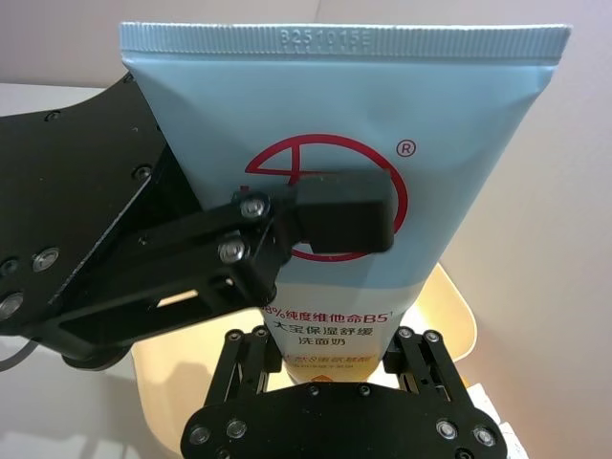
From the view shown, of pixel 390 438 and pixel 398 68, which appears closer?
pixel 398 68

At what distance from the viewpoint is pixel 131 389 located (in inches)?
13.85

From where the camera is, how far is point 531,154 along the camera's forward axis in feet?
1.127

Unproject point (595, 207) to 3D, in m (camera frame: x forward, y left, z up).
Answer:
(0.301, -0.233, 0.018)

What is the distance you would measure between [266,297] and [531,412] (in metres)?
0.405

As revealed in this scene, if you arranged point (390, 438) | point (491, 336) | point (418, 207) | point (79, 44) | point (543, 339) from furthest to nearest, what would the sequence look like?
point (79, 44)
point (491, 336)
point (543, 339)
point (390, 438)
point (418, 207)

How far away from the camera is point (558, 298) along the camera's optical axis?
1.097 feet

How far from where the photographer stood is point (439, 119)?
0.230 feet

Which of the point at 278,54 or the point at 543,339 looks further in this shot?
the point at 543,339

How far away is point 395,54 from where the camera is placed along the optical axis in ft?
0.210

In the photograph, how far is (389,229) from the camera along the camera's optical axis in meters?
0.080

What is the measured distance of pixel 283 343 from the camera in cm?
13.9

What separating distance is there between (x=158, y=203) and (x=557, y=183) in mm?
344

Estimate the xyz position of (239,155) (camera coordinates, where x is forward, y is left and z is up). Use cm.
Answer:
(8.0, 1.4, 1.6)

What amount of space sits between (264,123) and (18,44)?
0.763 m

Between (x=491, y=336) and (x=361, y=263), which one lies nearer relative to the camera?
(x=361, y=263)

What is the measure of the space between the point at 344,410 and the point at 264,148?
0.083 metres

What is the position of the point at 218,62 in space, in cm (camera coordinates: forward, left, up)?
(6.6, 1.6, 2.9)

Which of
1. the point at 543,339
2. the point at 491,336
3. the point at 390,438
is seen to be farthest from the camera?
the point at 491,336

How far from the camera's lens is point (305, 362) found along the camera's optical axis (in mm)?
146

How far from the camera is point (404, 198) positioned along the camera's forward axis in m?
0.083

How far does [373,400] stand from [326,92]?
0.095 metres

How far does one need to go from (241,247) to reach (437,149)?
44 millimetres
